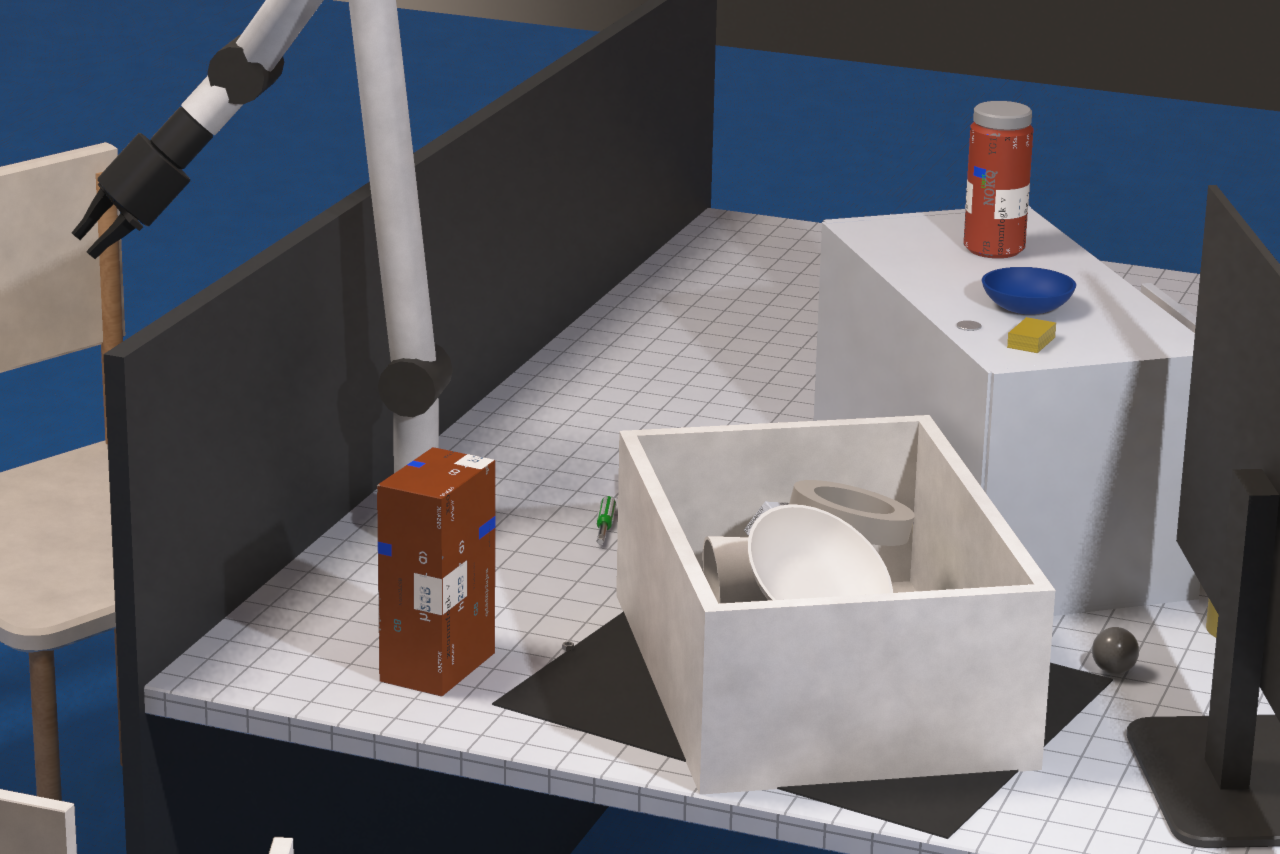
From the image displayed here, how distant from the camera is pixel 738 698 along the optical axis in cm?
267.1

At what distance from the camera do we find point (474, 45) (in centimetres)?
761.4

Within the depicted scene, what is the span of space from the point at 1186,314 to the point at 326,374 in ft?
2.991

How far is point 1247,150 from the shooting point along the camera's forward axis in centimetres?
694.1

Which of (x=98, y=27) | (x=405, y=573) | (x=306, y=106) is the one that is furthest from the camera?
(x=98, y=27)

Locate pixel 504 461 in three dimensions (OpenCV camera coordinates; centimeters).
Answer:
(-14.2, 3.6, 336.7)

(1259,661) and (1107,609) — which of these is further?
(1107,609)

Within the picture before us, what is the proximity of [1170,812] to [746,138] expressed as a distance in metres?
4.394

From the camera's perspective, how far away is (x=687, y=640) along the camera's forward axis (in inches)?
107.00

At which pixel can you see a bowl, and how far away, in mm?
(1028, 289), 3120 mm

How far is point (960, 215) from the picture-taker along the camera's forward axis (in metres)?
3.356

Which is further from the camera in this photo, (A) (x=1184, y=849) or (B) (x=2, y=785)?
(B) (x=2, y=785)

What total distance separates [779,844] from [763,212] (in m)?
2.584

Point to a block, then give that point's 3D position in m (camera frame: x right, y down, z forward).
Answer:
(1031,335), at (0.364, -0.085, 2.979)

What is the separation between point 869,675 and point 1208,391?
0.418 m

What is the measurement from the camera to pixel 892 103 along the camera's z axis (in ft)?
23.705

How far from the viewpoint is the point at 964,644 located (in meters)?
2.692

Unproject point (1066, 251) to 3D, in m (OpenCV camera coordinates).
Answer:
(0.433, -0.178, 3.254)

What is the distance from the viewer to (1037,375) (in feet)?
9.639
